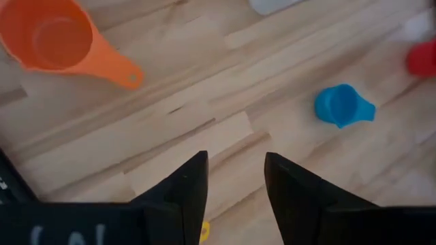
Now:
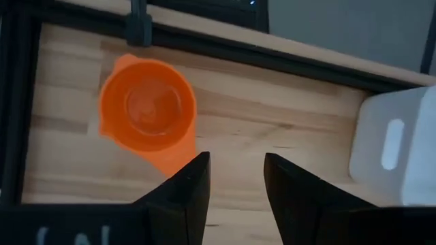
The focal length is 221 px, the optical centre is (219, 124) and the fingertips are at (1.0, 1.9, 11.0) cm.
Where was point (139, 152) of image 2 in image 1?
[66, 70]
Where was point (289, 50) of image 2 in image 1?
out of view
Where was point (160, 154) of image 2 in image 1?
[85, 63]
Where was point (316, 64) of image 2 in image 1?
out of view
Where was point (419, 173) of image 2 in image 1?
out of view
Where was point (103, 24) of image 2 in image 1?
out of view
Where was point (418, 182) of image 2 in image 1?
out of view
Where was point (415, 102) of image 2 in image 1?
out of view
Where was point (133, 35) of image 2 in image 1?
out of view
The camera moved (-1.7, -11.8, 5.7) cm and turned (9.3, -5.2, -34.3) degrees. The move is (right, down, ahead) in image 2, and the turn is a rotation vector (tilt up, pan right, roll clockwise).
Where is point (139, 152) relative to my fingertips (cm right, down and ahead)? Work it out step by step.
In image 1: (66, 70)
Lens distortion: small
With the camera's turn undone = (66, 70) rotated by (-9.3, 5.2, 34.3) degrees = (140, 43)
Shift in y = 43 - 152 = -109 px
Pixels from centre = 43 - 124 = -81 px
Depth = (focal length * move down - pixels from centre * move ahead) / shift = (221 * (-11.8) - (-81) * 5.7) / (-109) = (-2607.8 - (-461.7)) / (-109) = -2146.1 / (-109) = 19.7 cm
Right of the camera = (x - centre x) * depth / focal length = (139 - 219) * 19.7 / 221 = -7.1 cm
Down from the camera = (y - centre y) * depth / focal length = (152 - 124) * 19.7 / 221 = 2.5 cm
Offset = (right, down, depth) - fingertips = (-7.1, 2.5, 19.7) - (1.0, 1.9, 11.0) = (-8.1, 0.6, 8.7) cm
Would the fingertips close on that exact spot? no
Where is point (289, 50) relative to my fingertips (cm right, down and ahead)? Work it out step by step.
In image 1: out of view, so can't triangulate
Depth ≈ 26.0 cm
Right of the camera = (x - centre x) * depth / focal length = (289 - 219) * 26.0 / 221 = 8.2 cm
Down from the camera = (y - centre y) * depth / focal length = (50 - 124) * 26.0 / 221 = -8.7 cm
Offset = (right, down, depth) - fingertips = (8.2, -8.7, 26.0) - (1.0, 1.9, 11.0) = (7.2, -10.6, 15.0) cm
Would the fingertips close on that exact spot? no
